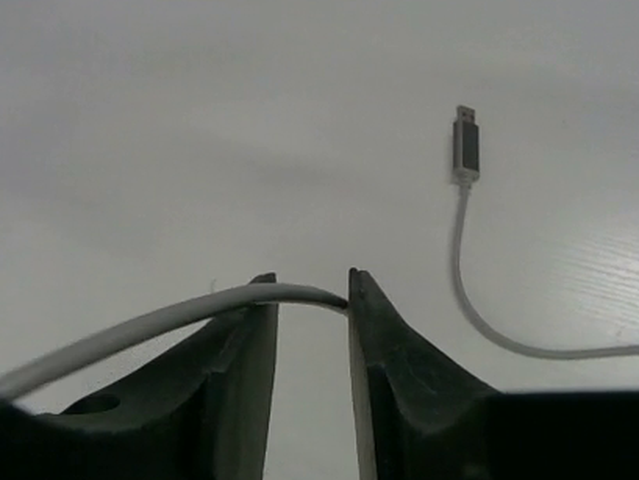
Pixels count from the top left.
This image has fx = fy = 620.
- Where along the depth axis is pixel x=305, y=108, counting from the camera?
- 44 cm
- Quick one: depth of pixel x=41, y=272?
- 48 cm
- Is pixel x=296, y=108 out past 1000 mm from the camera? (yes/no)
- no
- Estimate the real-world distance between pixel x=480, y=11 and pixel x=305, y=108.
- 14 cm
